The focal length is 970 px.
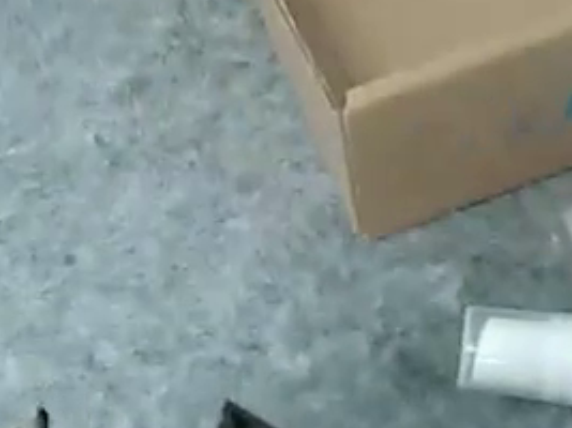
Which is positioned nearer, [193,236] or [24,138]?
[193,236]

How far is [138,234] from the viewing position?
9.81 inches

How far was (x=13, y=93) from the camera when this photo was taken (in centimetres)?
28.3

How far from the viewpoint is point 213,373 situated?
225 mm

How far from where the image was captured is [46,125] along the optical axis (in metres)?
0.274

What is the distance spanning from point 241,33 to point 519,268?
104 mm

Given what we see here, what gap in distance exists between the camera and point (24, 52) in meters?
0.291

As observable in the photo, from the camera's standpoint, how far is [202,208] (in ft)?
0.819

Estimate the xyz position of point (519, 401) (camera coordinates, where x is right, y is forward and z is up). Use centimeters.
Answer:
(4.9, 21.1, -4.0)

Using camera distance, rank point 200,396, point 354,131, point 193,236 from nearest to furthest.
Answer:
point 354,131
point 200,396
point 193,236

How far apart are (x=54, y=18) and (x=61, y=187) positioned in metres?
0.063

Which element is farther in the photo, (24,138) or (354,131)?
(24,138)

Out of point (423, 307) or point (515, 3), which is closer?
point (423, 307)

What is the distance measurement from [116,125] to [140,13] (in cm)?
4.0

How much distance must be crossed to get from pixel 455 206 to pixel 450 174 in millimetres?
15

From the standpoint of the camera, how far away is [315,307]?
229mm

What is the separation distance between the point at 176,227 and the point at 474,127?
0.259 ft

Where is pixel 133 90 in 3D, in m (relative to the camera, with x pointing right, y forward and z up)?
(-0.043, 0.274, 0.035)

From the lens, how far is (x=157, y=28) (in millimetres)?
284

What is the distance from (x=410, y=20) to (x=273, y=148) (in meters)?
0.050

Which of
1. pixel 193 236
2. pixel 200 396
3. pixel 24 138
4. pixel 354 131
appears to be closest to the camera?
pixel 354 131

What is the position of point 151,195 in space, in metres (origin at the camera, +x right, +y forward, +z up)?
(-0.036, 0.255, 0.005)

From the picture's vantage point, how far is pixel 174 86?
0.894 feet
